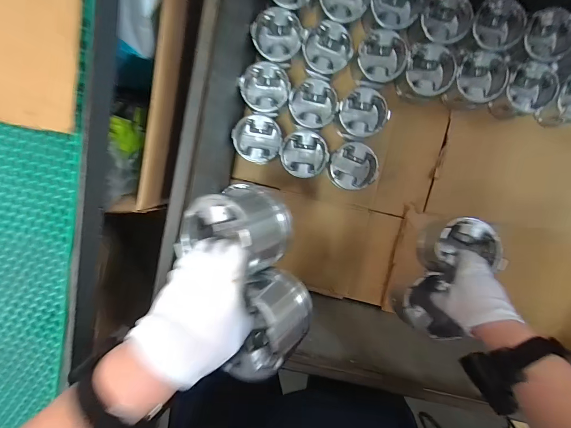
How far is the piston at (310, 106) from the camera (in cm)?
62.3
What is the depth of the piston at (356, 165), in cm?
65.3
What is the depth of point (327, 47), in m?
0.582
